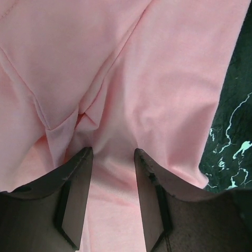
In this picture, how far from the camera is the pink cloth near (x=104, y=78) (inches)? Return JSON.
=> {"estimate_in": 5.0}
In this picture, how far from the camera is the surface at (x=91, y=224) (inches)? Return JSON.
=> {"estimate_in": 6.8}
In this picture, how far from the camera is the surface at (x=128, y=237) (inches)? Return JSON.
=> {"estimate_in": 7.5}
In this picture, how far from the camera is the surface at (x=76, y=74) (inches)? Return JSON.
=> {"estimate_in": 4.8}
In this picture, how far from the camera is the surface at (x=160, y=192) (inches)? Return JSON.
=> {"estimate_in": 3.0}
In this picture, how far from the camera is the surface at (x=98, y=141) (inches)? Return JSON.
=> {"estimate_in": 5.7}
